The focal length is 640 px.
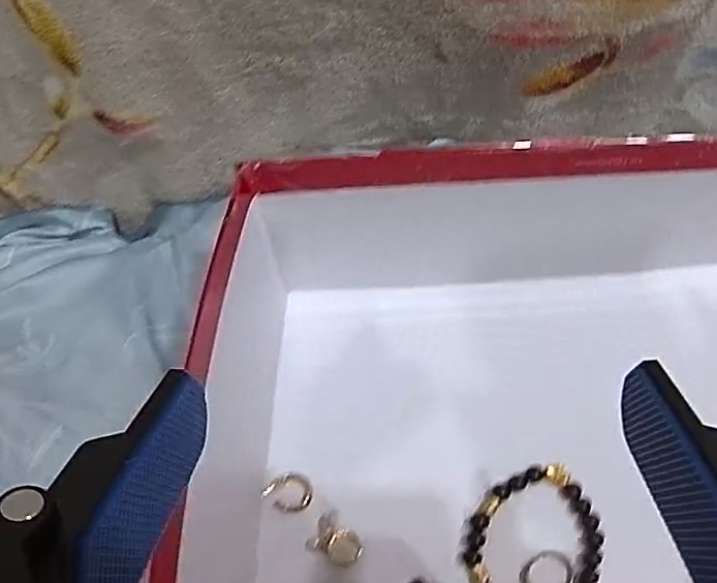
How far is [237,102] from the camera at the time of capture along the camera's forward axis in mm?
344

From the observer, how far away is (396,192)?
0.905ft

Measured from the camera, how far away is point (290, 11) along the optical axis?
0.294m

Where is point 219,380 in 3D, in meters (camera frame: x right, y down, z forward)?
(-0.052, 0.034, 0.233)

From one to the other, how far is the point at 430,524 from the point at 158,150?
0.872 ft

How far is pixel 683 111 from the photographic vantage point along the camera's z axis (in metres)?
0.340

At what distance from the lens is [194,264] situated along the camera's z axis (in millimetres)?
358

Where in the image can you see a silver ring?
(547, 577)

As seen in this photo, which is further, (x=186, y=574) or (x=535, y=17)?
(x=535, y=17)

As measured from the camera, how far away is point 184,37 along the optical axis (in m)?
0.307

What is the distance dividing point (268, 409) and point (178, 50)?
190 mm

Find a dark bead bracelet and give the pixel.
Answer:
[581, 525]

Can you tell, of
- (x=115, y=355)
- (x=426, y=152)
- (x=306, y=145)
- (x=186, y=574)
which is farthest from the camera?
(x=306, y=145)

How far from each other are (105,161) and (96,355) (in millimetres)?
132

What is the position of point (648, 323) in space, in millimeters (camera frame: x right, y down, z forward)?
(144, 19, 295)

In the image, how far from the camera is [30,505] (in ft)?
0.252

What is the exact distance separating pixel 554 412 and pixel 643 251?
3.79 inches

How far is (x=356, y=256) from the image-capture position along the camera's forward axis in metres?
0.310

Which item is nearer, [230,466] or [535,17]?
[230,466]
